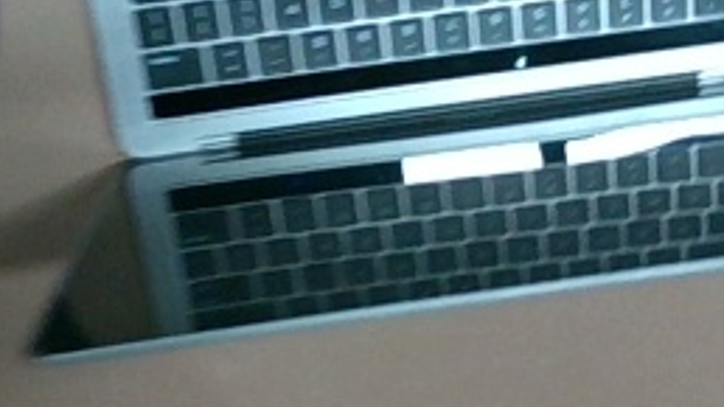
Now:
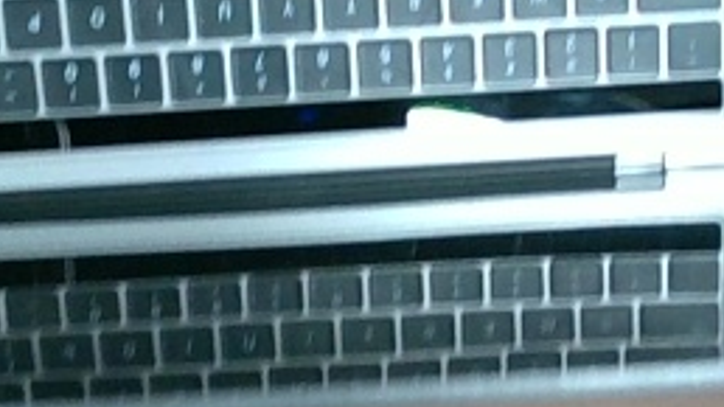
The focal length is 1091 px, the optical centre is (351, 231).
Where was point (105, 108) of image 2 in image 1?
[344, 64]
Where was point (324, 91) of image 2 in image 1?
[496, 42]
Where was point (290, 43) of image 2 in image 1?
[471, 10]
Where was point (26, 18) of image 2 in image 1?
[286, 5]
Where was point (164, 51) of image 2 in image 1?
[384, 22]
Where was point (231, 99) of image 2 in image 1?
[432, 52]
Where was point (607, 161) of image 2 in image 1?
[693, 76]
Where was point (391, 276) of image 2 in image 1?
[545, 174]
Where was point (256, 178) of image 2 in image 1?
[450, 106]
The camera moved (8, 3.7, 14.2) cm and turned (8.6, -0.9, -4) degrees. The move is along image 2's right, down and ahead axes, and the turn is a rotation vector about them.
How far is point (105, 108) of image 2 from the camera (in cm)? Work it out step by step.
Same point in image 1: (344, 64)
Lens distortion: small
With the camera's turn undone = (344, 64) rotated by (-8.6, 0.9, 4) degrees = (367, 229)
Parallax in x = 367 − 105 = 262 px
Pixels from centre = 367 − 351 = 16 px
Depth = (focal length × move right − pixels from centre × move ahead) / parallax = (1091 × 8 − 16 × 14.2) / 262 = (8728 − 227.2) / 262 = 8500.8 / 262 = 32.4 cm
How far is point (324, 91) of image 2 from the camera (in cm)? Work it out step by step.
Same point in image 1: (496, 42)
Lens distortion: small
With the camera's turn undone = (496, 42) rotated by (-8.6, 0.9, 4) degrees = (518, 218)
Parallax in x = 518 − 324 = 194 px
Pixels from centre = 518 − 351 = 167 px
Depth = (focal length × move right − pixels from centre × move ahead) / parallax = (1091 × 8 − 167 × 14.2) / 194 = (8728 − 2371.4) / 194 = 6356.6 / 194 = 32.8 cm
